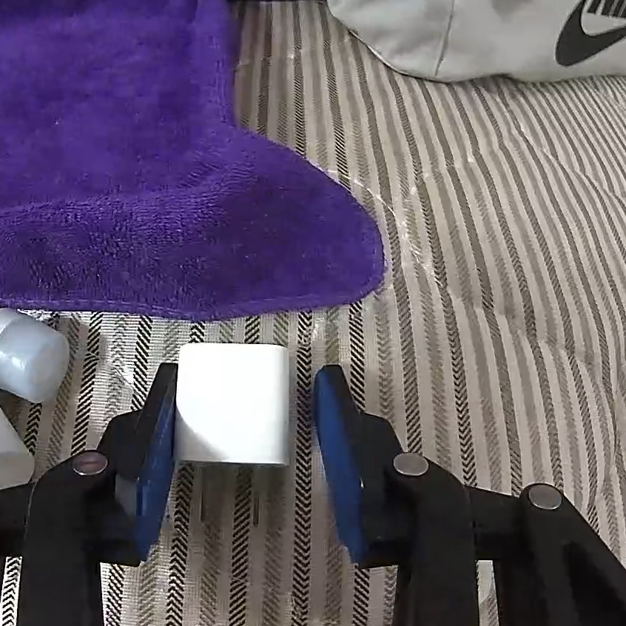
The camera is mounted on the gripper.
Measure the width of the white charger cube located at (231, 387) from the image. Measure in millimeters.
About 26 mm
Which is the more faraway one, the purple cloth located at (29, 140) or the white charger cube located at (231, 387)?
The purple cloth
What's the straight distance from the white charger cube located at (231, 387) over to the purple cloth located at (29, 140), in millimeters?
About 144 mm
